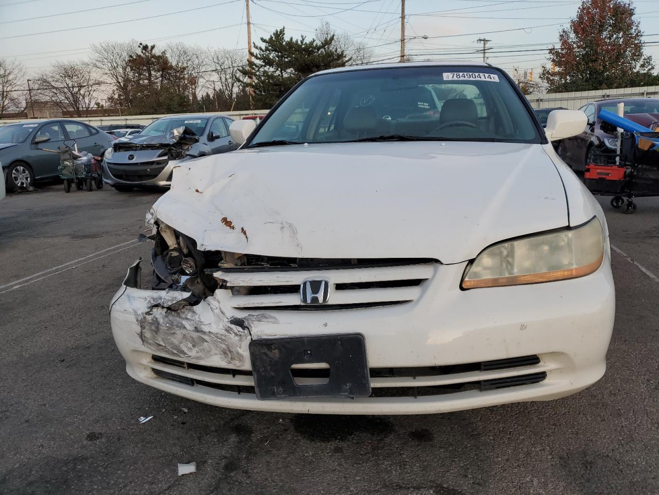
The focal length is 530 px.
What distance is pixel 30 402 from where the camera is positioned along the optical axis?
2488 millimetres

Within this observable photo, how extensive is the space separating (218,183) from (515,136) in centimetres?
155

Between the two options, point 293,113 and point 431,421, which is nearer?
point 431,421

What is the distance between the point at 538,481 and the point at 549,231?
2.77 ft

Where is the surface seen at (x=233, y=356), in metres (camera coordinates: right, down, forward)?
(-0.33, 0.37, 1.81)

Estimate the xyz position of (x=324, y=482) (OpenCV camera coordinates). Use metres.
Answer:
(-0.02, 0.81, 1.85)

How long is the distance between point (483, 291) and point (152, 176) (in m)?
9.04

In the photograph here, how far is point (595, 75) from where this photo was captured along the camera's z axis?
107 feet

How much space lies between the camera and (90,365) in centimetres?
286

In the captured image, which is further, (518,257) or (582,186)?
(582,186)

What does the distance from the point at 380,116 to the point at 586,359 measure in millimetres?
1817

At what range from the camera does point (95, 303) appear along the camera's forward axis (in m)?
3.87

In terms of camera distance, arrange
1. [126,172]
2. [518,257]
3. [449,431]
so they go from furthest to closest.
[126,172] > [449,431] > [518,257]

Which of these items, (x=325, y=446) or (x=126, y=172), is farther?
(x=126, y=172)

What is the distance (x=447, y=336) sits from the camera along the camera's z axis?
167cm

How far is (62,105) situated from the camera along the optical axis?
173ft

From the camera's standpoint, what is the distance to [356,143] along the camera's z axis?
2797mm

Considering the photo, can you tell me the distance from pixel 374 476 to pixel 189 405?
96 cm

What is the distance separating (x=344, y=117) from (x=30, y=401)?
2.22 metres

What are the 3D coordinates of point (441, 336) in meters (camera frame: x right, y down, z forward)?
(0.35, 0.28, 1.67)

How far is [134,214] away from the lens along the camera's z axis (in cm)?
795

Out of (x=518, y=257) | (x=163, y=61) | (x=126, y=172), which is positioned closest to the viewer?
(x=518, y=257)

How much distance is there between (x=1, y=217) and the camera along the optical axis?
27.1ft
